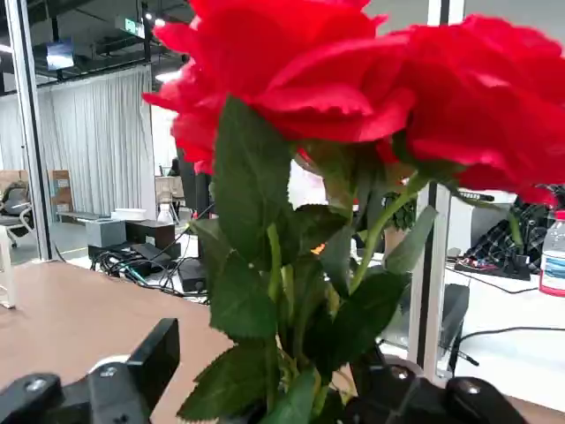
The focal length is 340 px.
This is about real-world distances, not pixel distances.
Straight-line distance, the point at (26, 304) to the point at (321, 288): 90.7 centimeters.
Straight-line distance, the point at (137, 393) to the point at (207, 332): 60.7 centimeters.
Straight-line distance, the point at (214, 40) to the point at (490, 335): 75.7 centimeters.
From the camera, the point at (26, 304) is more distant than the point at (137, 393) by 69.2 centimeters.
Measured from the camera, the closer of the point at (321, 288) and the point at (214, 40) is the point at (214, 40).
From the lens, the point at (34, 134) is about 104.7 centimeters away.
Seen from the camera, the point at (490, 335) lies at a depth of 65.9 centimeters.
